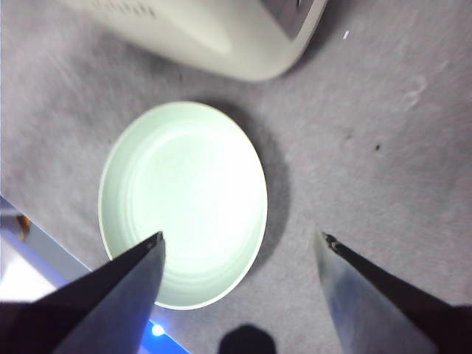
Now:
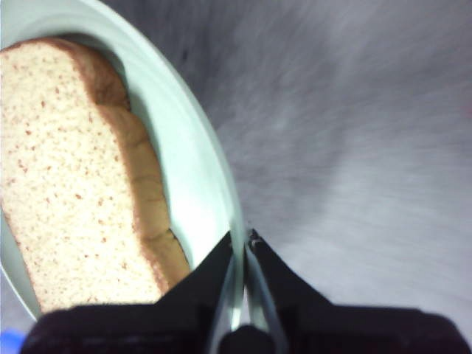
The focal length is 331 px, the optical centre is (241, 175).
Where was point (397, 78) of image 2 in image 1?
out of view
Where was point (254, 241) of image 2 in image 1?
on the gripper
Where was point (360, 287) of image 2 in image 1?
out of view
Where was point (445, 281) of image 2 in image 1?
out of view
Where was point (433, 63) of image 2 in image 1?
out of view
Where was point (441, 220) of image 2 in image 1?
out of view
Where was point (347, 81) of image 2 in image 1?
out of view
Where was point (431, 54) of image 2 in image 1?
out of view
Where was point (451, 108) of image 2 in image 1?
out of view
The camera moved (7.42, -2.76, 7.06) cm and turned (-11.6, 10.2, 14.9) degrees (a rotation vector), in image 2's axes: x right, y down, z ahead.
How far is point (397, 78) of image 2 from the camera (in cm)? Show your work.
Same point in image 1: out of view, so can't triangulate
Estimated depth ≈ 17.5 cm
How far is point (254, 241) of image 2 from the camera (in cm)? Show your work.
Same point in image 1: it moves with the camera, so can't triangulate
Estimated depth ≈ 11.8 cm
